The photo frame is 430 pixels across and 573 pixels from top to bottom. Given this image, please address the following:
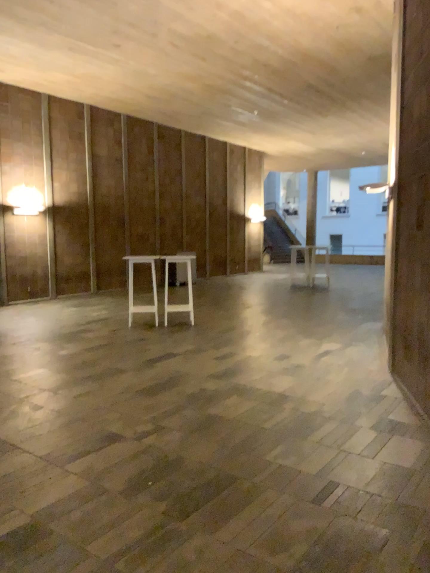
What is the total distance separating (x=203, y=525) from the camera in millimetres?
2570

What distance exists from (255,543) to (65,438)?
1.82 m

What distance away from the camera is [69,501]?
2803 mm

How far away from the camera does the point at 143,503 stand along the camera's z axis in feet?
9.11

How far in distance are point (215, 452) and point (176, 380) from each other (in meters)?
1.63

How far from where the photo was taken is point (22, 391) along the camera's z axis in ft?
15.4

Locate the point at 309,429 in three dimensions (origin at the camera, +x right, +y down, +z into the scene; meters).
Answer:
(0.73, 1.14, 3.78)

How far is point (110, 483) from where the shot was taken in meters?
2.99

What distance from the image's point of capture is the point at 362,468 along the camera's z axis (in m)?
3.18

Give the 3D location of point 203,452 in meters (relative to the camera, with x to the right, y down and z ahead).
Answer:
(-0.09, 1.19, 3.41)

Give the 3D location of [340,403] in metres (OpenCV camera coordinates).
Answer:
(1.12, 1.06, 4.32)

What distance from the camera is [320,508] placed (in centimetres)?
273

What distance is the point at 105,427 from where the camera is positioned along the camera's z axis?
12.6ft

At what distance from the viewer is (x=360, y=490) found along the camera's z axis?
2912mm
